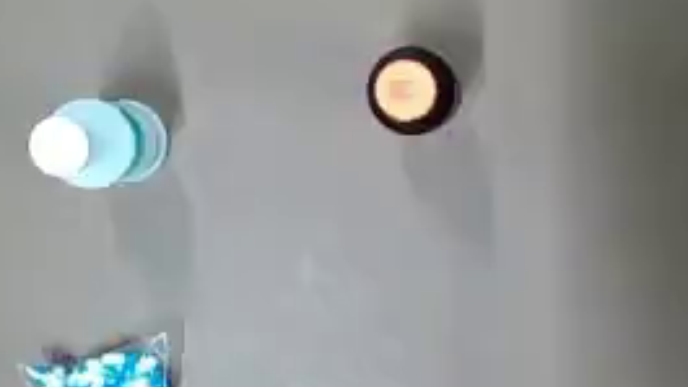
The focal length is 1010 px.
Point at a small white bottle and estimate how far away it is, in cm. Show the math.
Position in the image: (94, 144)
Endpoints: (98, 99), (98, 188)
Span in pixels = 188 - 99 = 89 px
Physical span: about 4.5 cm
Distance from the camera = focal length * physical span / span in pixels = 1010 * 4.5 / 89 = 51.1 cm
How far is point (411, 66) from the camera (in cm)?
47.9
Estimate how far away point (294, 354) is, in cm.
59.3
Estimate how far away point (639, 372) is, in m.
0.589
